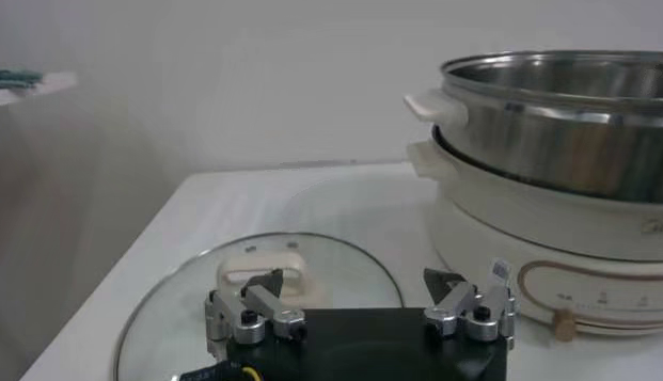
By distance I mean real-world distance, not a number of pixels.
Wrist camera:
Between the point at <316, 49> and the point at <69, 98>, the distance is 46.9 centimeters.
Of the point at <69, 98> and the point at <38, 239>, the one nearer the lens is the point at <69, 98>.
The point at <316, 49> sits 62.0 centimeters from the camera.
